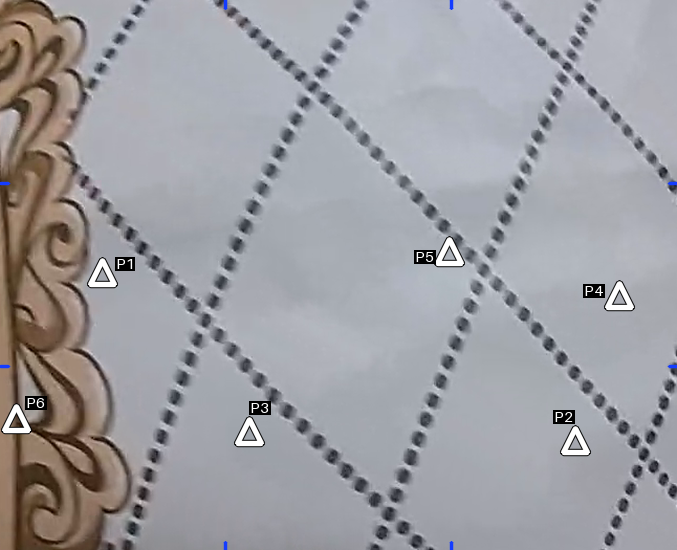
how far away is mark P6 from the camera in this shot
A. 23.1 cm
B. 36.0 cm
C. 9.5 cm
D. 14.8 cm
D
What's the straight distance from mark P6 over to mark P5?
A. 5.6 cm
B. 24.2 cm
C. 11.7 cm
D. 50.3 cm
C
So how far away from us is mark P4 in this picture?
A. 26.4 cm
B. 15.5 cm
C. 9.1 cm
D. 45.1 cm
B
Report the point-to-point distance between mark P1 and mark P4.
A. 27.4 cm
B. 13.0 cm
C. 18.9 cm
B
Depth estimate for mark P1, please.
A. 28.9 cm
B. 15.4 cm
B
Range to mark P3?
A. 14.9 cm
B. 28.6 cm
A
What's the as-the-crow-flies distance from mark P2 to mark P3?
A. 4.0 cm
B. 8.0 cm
B
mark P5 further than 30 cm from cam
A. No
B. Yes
A
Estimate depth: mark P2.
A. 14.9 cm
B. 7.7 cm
A
